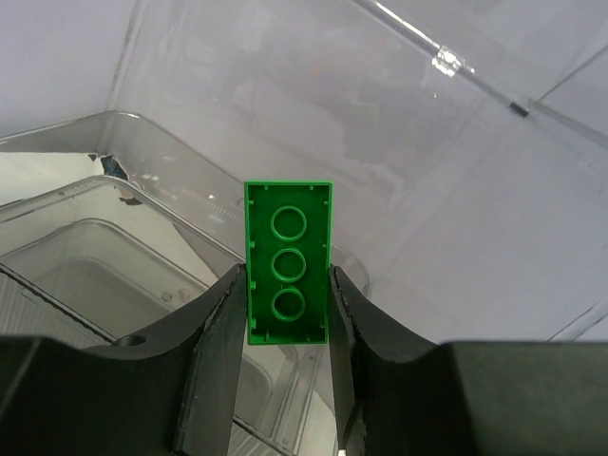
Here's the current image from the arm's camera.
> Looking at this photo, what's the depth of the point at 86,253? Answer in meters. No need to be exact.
About 0.32 m.
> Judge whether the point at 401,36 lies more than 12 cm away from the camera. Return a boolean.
True
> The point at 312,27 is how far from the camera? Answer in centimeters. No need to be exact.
About 24 cm.
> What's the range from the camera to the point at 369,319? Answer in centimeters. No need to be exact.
About 9 cm.
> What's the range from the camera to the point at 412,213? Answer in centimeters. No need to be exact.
About 29 cm.
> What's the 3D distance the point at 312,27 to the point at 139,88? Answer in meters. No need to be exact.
About 0.15 m.
